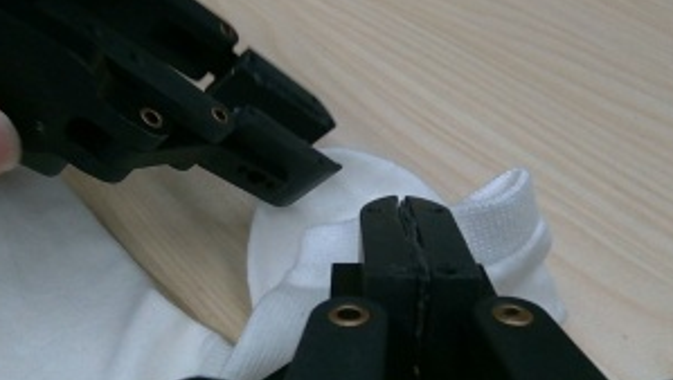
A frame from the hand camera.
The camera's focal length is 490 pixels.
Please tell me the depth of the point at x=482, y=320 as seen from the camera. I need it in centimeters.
6.8 cm
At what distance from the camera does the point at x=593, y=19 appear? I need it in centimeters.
25.9 cm
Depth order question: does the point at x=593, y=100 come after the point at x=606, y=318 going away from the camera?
yes
